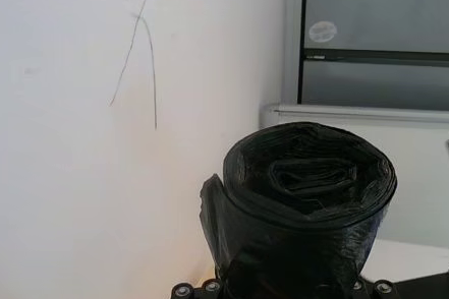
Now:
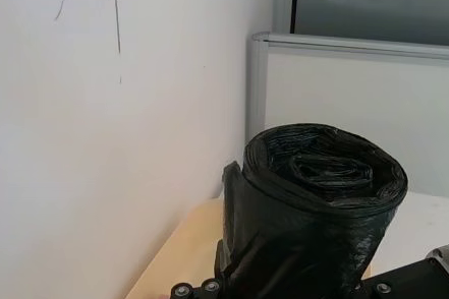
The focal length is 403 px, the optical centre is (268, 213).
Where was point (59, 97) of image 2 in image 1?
[109, 166]
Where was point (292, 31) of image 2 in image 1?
[299, 101]
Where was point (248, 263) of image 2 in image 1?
moved
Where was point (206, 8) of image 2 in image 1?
[225, 87]
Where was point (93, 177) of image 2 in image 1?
[131, 234]
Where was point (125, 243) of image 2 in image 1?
[154, 295]
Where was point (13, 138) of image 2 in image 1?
[73, 201]
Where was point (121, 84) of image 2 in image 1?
[156, 154]
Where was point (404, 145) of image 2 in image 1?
[409, 202]
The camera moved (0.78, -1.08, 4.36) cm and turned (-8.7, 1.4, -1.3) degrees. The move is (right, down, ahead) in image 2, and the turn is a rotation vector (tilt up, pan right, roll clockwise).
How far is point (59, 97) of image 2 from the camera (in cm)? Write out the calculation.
Match in image 1: (109, 166)
Lens distortion: small
Without the rotation = (109, 166) rotated by (8.7, -1.4, 1.3) degrees = (94, 98)
Parallax in x = 94 - 59 = 35 px
Pixels from centre = 94 - 268 = -174 px
Depth = (focal length · move right - pixels from centre · move ahead) / parallax = (403 · 0.78 - (-174) · 4.36) / 35 = (314.34 - (-758.64)) / 35 = 1072.98 / 35 = 30.7 cm
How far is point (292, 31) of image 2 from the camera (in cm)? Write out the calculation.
Match in image 1: (299, 101)
Lens distortion: small
Without the rotation = (299, 101) rotated by (8.7, -1.4, 1.3) degrees = (294, 33)
Parallax in x = 294 - 292 = 2 px, too small to triangulate
Depth ≈ 98.8 cm
